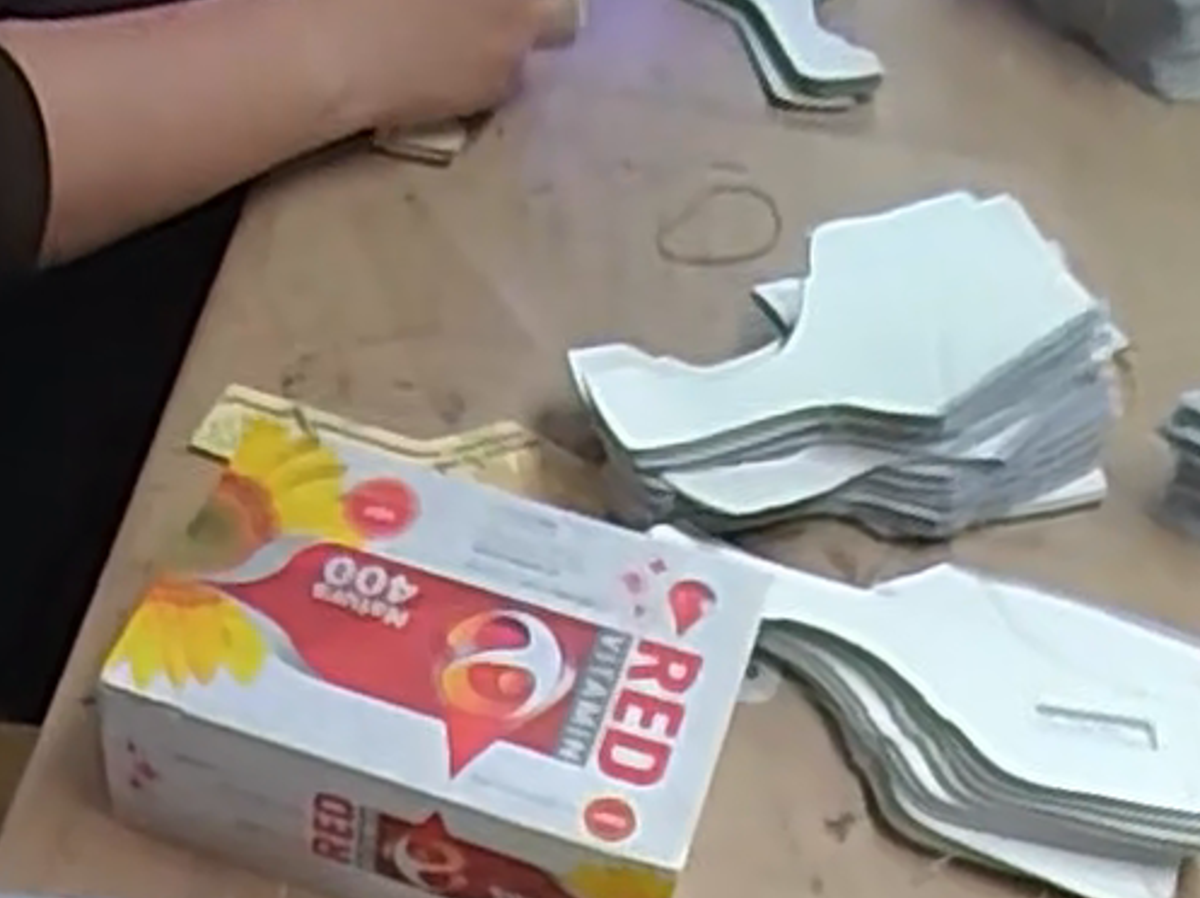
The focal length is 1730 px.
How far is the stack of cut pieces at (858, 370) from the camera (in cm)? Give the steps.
Endpoints: (609, 457), (1114, 321)
Physical span ≈ 18.1 cm
Span in the image = √((1114 − 609)² + (457 − 321)²) = 523 px
Depth = focal length × physical span ÷ span in the image = 1730 × 18.1 ÷ 523 = 59.9 cm
